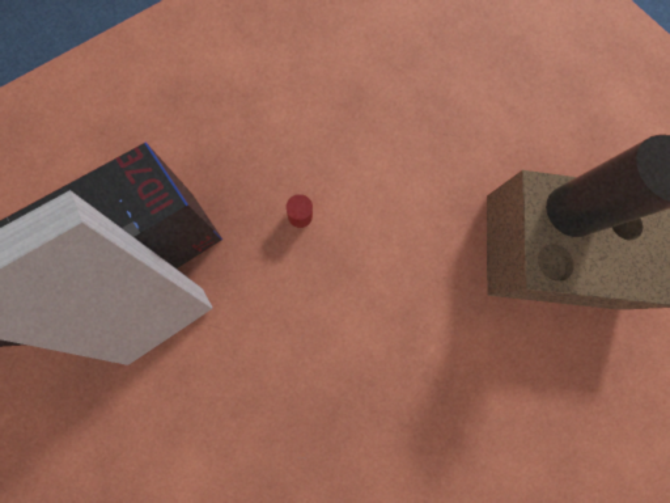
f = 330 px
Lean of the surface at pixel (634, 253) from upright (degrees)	90 degrees
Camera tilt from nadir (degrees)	13 degrees
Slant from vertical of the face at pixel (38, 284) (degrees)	17 degrees
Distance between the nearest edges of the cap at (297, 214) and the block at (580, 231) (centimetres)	15 centimetres
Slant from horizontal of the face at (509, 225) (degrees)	90 degrees
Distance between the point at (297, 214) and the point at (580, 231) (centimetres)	19 centimetres
